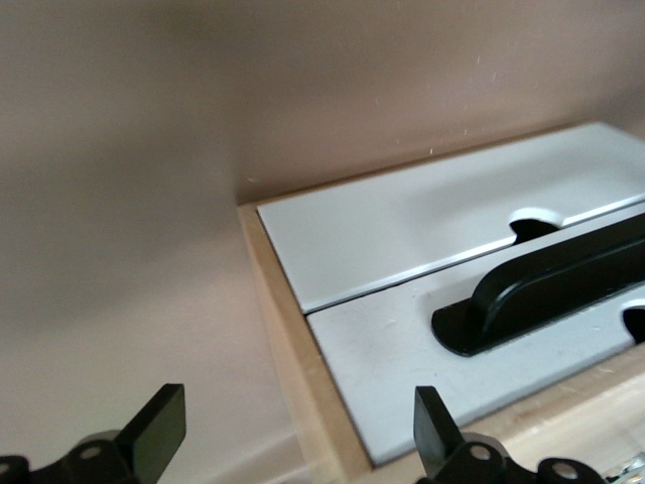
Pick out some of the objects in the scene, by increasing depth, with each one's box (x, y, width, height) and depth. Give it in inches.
1. black handle: [432, 214, 213, 142], 7.4 in
2. white panel: [307, 206, 338, 258], 7.5 in
3. white panel: [259, 123, 386, 190], 9.8 in

